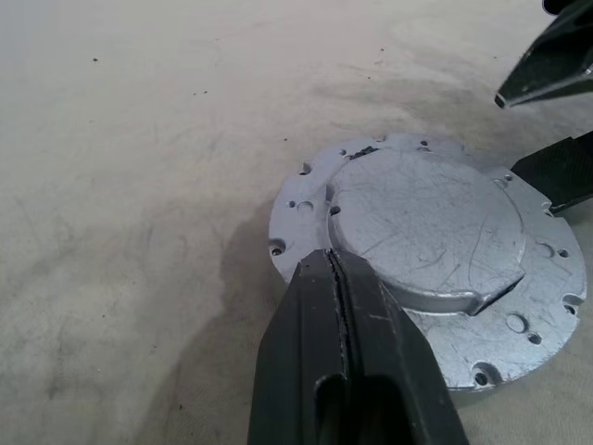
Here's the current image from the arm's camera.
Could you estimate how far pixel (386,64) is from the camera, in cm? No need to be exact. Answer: 23
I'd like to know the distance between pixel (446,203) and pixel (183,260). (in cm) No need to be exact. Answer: 9
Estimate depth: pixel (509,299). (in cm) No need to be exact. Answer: 10
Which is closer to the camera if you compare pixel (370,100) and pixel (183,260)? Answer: pixel (183,260)
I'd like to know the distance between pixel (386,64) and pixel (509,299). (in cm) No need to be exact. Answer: 18
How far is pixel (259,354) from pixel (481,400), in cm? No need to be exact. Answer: 8
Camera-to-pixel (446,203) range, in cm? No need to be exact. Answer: 11
